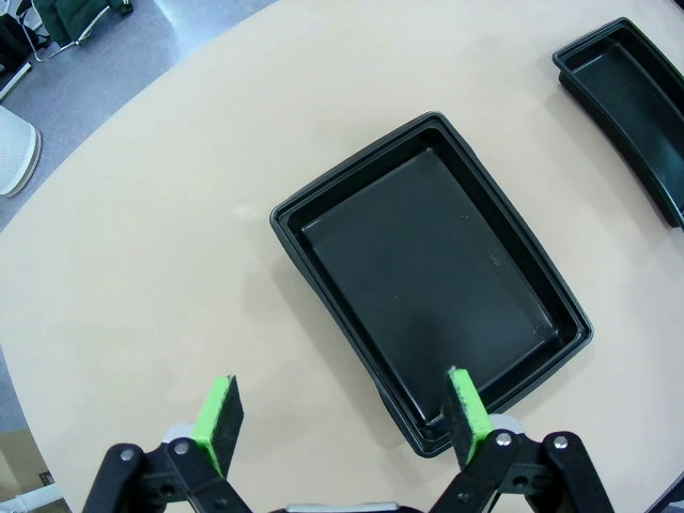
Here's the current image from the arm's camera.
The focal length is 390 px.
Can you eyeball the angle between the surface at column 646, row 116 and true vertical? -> 90°
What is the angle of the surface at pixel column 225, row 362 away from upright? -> 90°
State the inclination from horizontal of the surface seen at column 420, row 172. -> 2°
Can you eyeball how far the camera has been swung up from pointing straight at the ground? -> 12°
